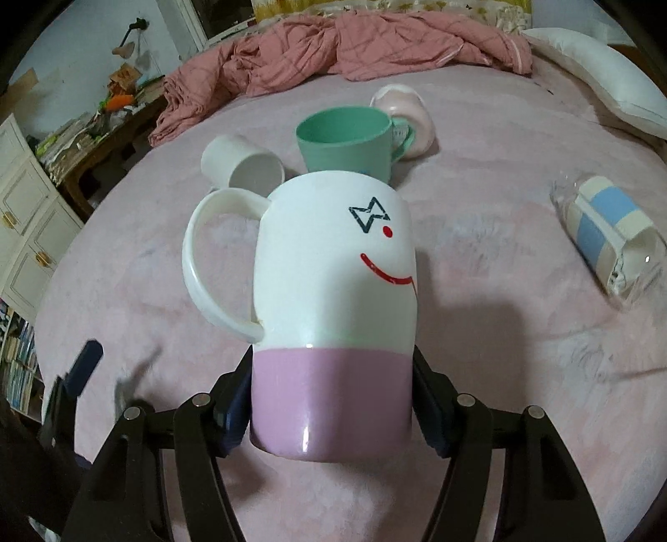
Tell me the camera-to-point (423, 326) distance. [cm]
About 16.0 centimetres from the camera.
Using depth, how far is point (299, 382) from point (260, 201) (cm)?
About 7.6 centimetres.
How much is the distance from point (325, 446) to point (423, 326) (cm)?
I get 11.4 centimetres.
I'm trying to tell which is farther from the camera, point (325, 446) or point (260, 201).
Point (260, 201) is further away.
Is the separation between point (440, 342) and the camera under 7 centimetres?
No.
